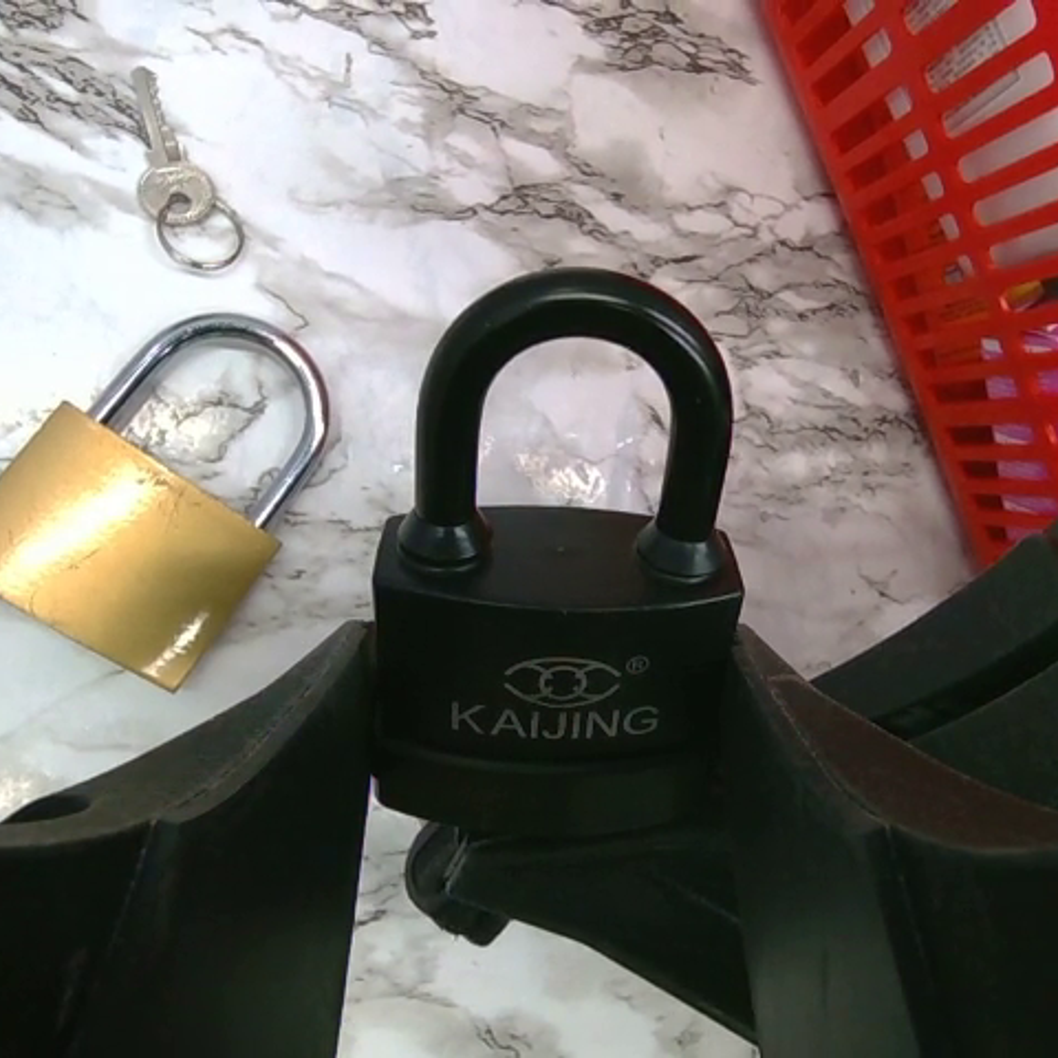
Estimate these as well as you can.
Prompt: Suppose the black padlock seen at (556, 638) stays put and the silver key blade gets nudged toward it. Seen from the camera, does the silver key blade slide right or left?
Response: right

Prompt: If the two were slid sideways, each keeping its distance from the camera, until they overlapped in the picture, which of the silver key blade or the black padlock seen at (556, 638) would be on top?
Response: the black padlock

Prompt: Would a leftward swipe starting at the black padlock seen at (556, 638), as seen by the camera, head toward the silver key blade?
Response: yes

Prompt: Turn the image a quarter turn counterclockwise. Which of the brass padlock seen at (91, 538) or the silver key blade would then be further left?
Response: the silver key blade

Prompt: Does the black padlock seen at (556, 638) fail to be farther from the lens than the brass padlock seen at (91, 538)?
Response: yes

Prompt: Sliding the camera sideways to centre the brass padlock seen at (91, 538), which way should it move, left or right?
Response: left

